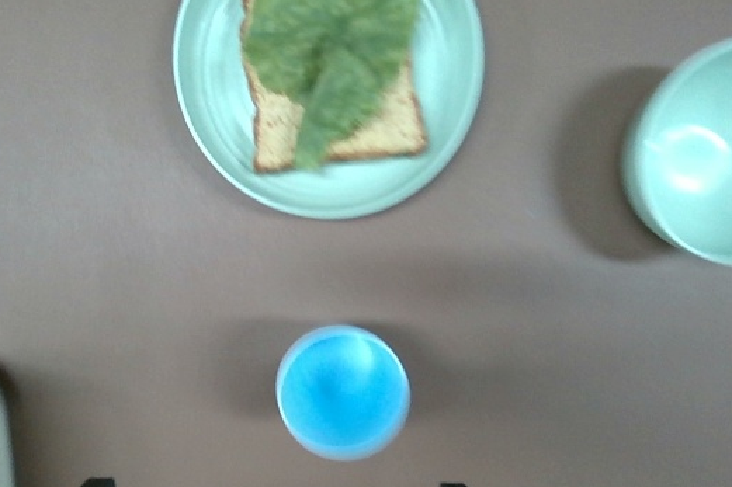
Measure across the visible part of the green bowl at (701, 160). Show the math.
Actual size ≈ 11.8 cm
Edge pixels: (689, 59), (689, 251)
Size in the image = 251 - 59 = 192 px
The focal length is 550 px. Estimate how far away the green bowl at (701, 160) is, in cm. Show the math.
Distance from the camera = focal length · actual size / size in the image = 550 · 11.8 / 192 = 33.8 cm
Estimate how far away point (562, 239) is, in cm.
39.0
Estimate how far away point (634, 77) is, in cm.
37.5
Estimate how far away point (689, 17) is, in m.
0.37
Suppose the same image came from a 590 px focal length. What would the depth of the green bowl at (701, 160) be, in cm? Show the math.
Distance from the camera = focal length · actual size / size in the image = 590 · 11.8 / 192 = 36.3 cm
